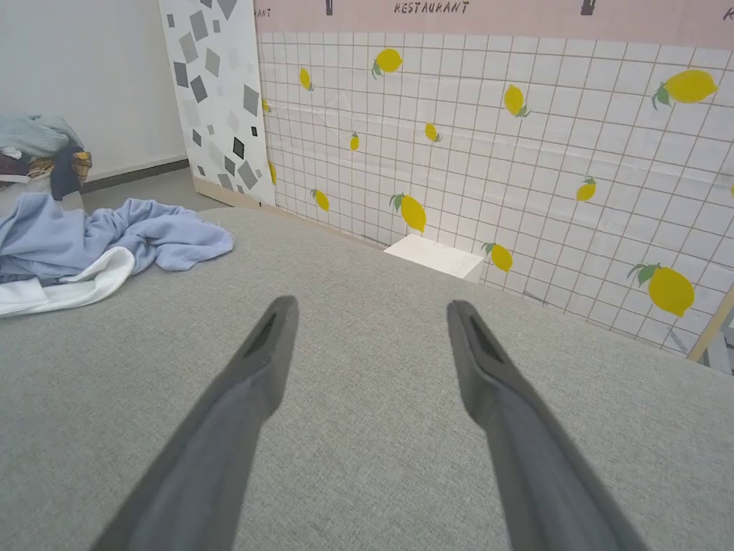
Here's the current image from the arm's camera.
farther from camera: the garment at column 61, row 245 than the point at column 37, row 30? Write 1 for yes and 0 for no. 0
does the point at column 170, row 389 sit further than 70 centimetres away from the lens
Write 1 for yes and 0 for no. 0
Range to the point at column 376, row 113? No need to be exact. 97 centimetres
